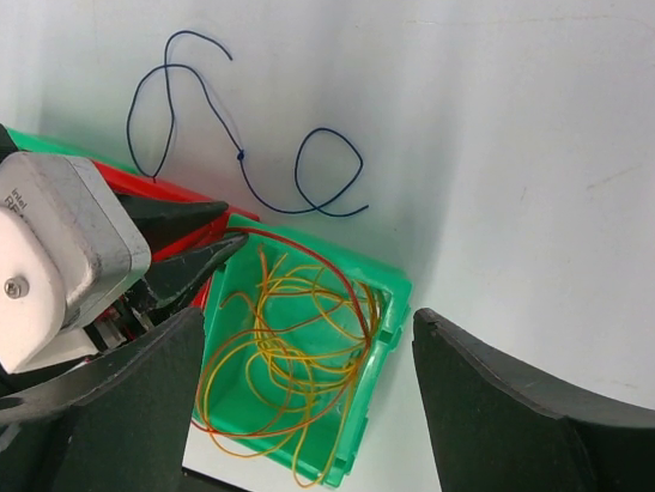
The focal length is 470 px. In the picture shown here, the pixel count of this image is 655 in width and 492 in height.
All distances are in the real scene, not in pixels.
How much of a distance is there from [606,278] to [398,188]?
14.9 cm

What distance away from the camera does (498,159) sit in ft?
1.050

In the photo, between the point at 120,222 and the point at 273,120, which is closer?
the point at 120,222

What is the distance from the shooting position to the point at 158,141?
1.286ft

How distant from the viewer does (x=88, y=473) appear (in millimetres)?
70

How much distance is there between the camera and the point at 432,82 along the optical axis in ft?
1.072

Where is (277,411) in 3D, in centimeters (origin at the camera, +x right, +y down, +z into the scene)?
(-4.1, 13.4, 37.2)

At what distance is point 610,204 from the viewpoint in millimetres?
304

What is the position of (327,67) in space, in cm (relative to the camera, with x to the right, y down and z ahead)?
(0.0, -13.0, 34.6)

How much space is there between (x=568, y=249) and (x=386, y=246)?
4.76 inches

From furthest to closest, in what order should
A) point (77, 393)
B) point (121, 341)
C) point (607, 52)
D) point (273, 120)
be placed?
point (273, 120)
point (607, 52)
point (121, 341)
point (77, 393)

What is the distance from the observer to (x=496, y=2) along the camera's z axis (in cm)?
31.1

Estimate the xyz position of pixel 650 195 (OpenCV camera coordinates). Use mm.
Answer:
(201, -31, 298)

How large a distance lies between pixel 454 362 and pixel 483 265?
23.9 cm

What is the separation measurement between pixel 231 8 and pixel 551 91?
0.784 ft

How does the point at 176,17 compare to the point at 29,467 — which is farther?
the point at 176,17

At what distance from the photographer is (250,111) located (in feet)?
1.202

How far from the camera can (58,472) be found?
62 millimetres

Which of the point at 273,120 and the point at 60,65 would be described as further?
the point at 60,65

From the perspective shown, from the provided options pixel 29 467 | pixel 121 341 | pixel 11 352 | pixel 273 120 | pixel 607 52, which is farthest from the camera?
pixel 273 120

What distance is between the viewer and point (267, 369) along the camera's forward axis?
14.85 inches

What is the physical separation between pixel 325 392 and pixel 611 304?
210mm

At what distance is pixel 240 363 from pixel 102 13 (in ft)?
1.041
